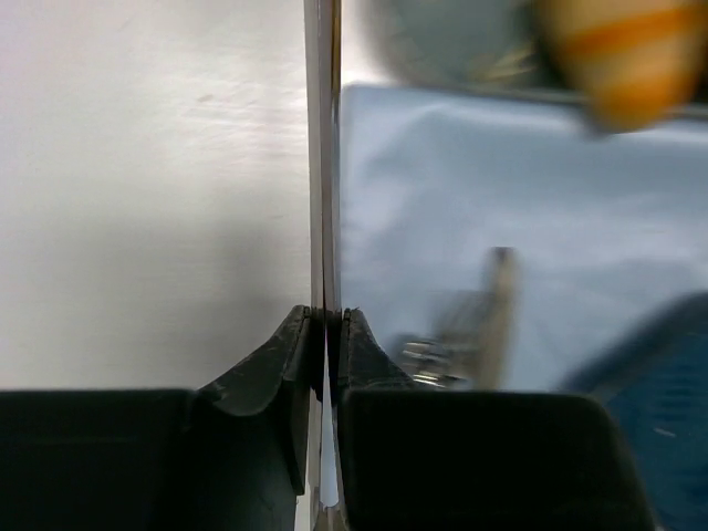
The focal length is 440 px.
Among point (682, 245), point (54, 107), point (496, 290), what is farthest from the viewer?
point (682, 245)

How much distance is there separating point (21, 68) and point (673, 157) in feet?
1.054

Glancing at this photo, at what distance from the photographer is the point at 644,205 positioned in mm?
246

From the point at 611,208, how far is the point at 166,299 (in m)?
0.241

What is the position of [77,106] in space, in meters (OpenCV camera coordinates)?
(-0.111, -0.068, 0.179)

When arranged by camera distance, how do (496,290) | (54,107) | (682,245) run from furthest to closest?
(682,245), (496,290), (54,107)

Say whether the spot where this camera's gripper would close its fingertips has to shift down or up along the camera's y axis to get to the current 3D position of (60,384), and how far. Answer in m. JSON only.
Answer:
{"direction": "down", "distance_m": 0.037}

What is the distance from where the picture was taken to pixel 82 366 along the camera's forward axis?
0.658 ft

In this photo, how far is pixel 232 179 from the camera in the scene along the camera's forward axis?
198mm

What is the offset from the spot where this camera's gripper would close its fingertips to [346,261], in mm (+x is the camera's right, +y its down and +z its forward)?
(6, -21, 58)

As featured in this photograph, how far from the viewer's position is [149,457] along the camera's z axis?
0.035 metres

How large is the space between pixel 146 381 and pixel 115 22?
15.8 centimetres

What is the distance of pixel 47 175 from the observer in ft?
0.595

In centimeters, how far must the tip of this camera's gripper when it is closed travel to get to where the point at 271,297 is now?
7.0

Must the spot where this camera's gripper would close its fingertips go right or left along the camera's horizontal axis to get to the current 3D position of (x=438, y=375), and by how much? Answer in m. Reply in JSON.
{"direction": "right", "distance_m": 0.056}

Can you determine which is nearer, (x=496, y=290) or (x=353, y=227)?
(x=353, y=227)

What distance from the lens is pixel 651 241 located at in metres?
0.253

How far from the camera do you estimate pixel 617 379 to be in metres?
0.245

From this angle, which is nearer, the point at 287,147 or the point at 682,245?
the point at 287,147

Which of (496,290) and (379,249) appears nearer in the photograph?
(379,249)

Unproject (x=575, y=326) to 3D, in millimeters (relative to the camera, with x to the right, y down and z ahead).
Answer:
(136, 34, 255)

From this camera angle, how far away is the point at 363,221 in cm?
20.6

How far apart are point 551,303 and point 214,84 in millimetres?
210

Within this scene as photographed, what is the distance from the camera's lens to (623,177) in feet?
0.778

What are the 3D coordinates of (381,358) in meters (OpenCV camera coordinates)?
(0.008, 0.020, 0.098)

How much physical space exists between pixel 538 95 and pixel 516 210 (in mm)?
57

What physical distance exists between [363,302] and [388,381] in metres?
0.130
